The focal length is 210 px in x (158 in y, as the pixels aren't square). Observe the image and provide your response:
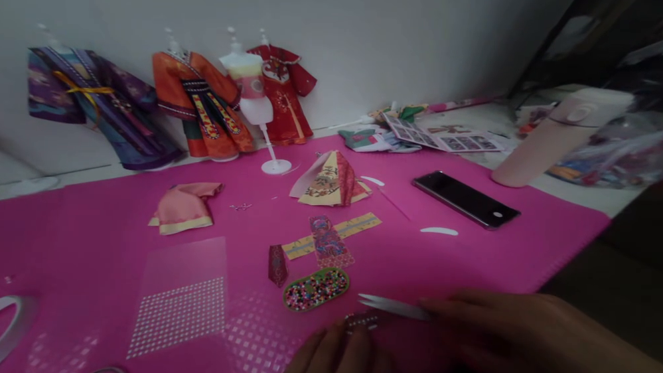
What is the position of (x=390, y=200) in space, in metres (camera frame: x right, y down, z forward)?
(0.104, 0.034, 0.361)

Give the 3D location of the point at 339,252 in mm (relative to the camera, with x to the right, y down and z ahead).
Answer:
(12, 118, 270)

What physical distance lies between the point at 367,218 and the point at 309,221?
0.09 m

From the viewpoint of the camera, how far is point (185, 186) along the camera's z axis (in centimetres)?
35.1

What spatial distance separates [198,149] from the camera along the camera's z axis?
423 mm

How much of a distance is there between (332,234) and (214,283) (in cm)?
16.3

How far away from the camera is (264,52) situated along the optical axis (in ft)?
1.32

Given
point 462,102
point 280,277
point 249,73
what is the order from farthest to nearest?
1. point 462,102
2. point 249,73
3. point 280,277

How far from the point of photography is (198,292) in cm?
22.4

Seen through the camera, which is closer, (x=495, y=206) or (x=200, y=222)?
(x=200, y=222)

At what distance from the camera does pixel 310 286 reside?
22.9 centimetres

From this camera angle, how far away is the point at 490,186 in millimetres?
398

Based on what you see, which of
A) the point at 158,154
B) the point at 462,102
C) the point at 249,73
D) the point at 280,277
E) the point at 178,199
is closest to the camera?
the point at 280,277

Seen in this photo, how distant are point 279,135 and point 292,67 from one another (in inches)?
7.12

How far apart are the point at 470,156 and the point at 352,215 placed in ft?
1.25

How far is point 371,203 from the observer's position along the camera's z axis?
0.35 meters

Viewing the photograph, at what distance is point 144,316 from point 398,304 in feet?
0.85

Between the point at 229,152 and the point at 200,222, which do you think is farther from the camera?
the point at 229,152

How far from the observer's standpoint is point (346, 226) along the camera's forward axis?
0.31 m

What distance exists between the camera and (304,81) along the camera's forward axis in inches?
18.85

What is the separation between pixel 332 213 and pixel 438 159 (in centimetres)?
33.1

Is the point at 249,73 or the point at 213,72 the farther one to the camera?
the point at 213,72

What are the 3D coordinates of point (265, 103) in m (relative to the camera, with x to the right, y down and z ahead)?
(-0.099, -0.164, 0.322)
